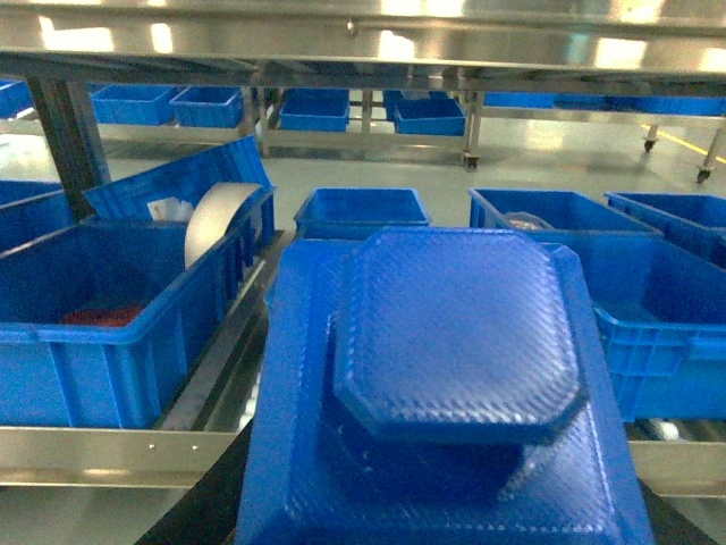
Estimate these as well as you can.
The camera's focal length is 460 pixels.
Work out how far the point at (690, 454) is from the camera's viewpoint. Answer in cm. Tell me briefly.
The point at (690, 454) is at a depth of 61.3 centimeters.
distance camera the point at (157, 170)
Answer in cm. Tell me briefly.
The range from the camera to the point at (157, 170) is 96.9 centimeters.
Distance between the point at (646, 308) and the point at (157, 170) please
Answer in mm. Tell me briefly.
The 3D distance between the point at (646, 308) and the point at (157, 170) comes to 1106 millimeters.
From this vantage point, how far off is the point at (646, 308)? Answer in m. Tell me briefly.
The distance from the camera to the point at (646, 308) is 1.017 meters.
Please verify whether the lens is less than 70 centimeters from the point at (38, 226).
No.
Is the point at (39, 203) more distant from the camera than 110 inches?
No.
